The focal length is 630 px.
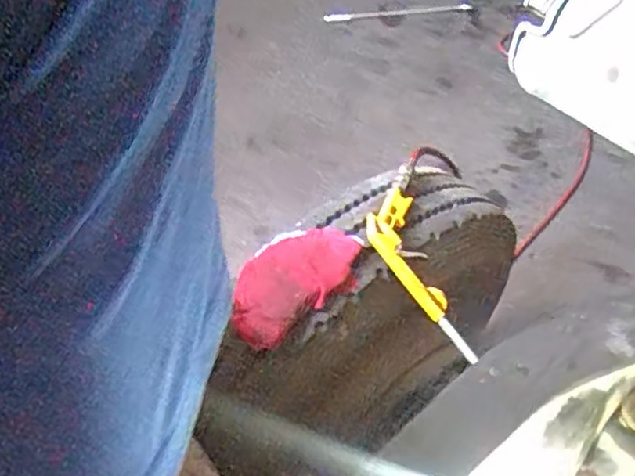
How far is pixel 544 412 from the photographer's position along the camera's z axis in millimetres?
538

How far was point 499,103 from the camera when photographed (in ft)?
6.854

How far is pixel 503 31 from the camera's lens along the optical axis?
212.5cm

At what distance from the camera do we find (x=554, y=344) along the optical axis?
57.2 cm

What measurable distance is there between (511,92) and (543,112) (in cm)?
15.6

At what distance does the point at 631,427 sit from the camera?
62.1cm

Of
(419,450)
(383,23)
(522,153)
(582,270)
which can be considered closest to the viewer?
(419,450)

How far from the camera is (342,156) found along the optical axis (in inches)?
79.08

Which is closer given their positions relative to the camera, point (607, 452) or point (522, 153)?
point (607, 452)

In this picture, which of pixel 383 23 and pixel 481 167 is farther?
pixel 383 23

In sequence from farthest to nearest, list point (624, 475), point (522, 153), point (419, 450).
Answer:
point (522, 153) → point (624, 475) → point (419, 450)

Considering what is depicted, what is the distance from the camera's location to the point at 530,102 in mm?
2021

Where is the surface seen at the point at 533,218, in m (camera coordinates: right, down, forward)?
(0.558, -0.051, 1.622)

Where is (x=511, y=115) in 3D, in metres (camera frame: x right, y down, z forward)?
(0.636, -0.401, 2.057)

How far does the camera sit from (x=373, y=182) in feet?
2.921

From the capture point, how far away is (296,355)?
2.476 feet

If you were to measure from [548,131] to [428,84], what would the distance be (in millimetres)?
429

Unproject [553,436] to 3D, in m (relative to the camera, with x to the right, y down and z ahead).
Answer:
(0.203, 0.171, 0.540)

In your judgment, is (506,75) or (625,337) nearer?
(625,337)

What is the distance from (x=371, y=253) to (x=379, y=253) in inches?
0.67

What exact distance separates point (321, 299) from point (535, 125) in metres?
1.448

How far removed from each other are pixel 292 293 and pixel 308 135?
53.24 inches

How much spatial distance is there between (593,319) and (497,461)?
0.539 feet
